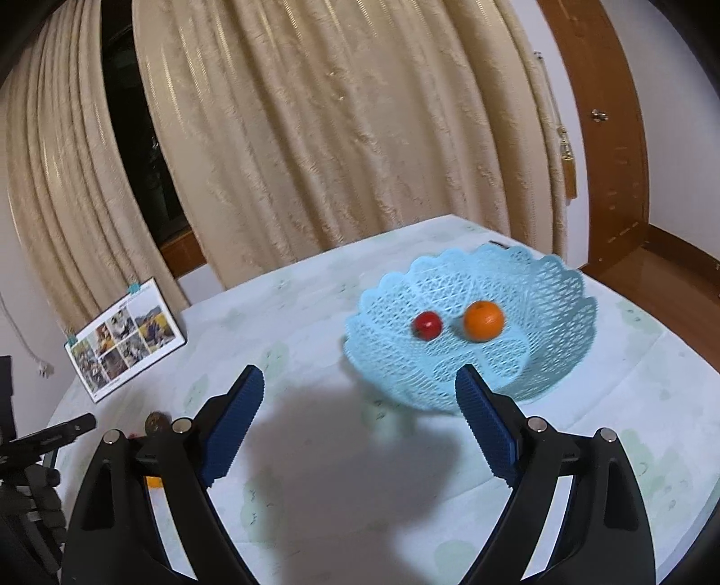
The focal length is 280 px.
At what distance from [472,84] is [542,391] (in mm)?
833

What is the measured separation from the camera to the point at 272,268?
0.759m

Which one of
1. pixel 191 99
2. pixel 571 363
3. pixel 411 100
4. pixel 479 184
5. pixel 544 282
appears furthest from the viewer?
pixel 479 184

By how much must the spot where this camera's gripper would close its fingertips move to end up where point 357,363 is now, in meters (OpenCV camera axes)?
(0.000, 0.013, 0.070)

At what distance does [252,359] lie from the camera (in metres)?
0.339

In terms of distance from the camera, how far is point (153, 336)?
16.64 inches

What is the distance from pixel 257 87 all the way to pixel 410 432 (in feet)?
2.728

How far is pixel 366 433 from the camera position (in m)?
0.202

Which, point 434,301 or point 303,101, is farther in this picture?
point 303,101

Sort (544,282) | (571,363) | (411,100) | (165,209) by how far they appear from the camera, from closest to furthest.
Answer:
(571,363) → (544,282) → (411,100) → (165,209)

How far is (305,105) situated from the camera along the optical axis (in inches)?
24.55

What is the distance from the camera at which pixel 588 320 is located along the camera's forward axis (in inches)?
5.89

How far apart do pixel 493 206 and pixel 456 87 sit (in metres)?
0.391

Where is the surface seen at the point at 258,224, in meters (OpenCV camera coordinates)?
(-0.257, -0.187, 0.680)

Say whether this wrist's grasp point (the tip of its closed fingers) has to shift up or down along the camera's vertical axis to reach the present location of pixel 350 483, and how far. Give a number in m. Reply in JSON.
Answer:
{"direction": "down", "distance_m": 0.098}

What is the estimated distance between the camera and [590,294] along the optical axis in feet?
0.753

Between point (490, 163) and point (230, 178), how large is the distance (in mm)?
741

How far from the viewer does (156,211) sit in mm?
799

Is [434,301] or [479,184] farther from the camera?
[479,184]

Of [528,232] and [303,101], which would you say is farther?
[528,232]

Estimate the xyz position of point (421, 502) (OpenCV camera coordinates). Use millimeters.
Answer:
(42, 133, 138)

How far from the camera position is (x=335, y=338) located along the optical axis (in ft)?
1.072

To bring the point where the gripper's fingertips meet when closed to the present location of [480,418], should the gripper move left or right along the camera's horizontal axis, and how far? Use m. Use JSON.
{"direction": "right", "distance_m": 0.042}

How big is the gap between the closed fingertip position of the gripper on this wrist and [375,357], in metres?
0.101

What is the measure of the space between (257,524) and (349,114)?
0.761 meters

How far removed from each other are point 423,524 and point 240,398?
0.139 m

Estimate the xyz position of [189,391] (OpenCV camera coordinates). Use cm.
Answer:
(-23.2, 13.3, 31.7)
